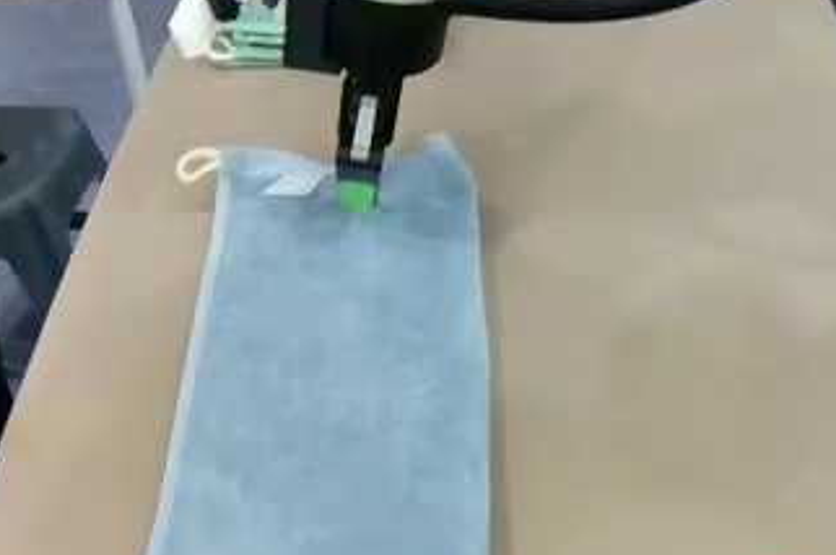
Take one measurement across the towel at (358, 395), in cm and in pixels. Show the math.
Real size ≈ 17.8 cm
Edge pixels: (180, 395), (489, 395)
Apparent size = 489 - 180 = 309 px
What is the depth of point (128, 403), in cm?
52.3
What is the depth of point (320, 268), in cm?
58.7
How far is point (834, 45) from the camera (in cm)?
77.1
